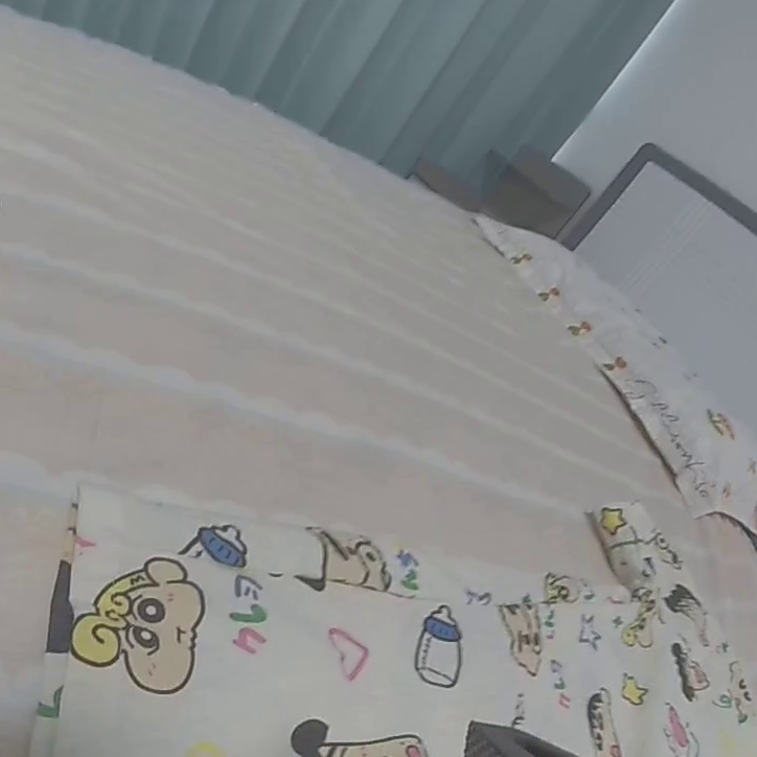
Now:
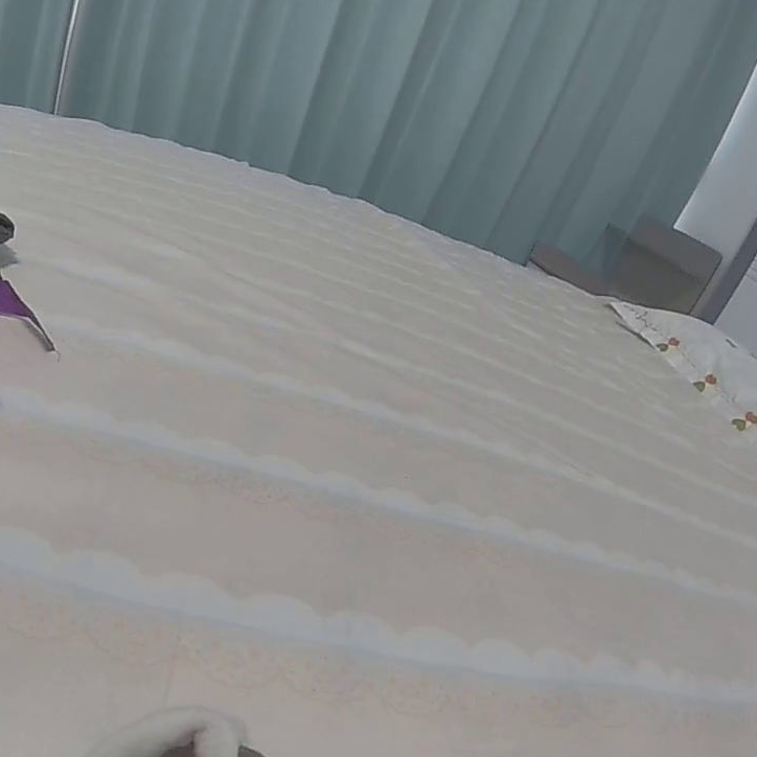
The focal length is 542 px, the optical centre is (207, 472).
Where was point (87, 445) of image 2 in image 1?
[34, 271]
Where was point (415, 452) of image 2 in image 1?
[271, 299]
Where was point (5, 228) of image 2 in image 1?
out of view
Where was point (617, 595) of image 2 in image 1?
[417, 409]
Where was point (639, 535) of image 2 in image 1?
[446, 380]
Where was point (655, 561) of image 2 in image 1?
[456, 398]
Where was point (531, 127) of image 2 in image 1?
[428, 51]
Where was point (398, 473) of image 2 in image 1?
[256, 310]
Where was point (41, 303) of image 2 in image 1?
out of view
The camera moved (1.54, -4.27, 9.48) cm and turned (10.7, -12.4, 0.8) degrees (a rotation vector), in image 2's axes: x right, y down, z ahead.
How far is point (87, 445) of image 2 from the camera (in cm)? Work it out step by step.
In image 1: (34, 271)
Lens distortion: too large to triangulate
Depth by eye ≈ 20.7 cm
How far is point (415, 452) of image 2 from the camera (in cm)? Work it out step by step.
In image 1: (271, 299)
Lens distortion: too large to triangulate
Depth by eye ≈ 26.9 cm
